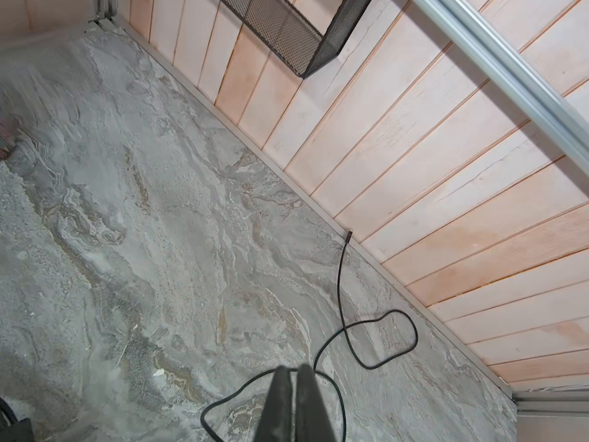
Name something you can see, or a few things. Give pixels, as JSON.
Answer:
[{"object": "thin black cable", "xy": [345, 327]}]

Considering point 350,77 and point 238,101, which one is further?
point 238,101

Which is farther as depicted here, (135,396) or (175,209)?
(175,209)

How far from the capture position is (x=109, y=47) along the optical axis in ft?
1.817

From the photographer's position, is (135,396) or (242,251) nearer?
(135,396)

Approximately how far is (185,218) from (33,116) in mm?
261

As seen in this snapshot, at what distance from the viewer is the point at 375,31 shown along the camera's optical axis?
0.424 metres

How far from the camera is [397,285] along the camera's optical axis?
65.4 centimetres

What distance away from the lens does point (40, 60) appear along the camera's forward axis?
48.3 cm

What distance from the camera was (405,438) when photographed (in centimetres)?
50.2

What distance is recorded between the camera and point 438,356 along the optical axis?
60.7 centimetres

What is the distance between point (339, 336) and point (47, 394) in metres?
0.394

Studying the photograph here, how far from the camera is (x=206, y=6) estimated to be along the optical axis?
520 millimetres

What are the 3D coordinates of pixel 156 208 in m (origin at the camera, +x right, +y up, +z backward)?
(-0.217, 0.019, -0.468)

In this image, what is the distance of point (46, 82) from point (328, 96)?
18.09 inches

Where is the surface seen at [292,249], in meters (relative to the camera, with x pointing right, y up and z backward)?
(-0.006, -0.048, -0.551)

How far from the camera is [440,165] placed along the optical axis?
19.27 inches

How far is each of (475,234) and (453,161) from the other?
0.138 metres
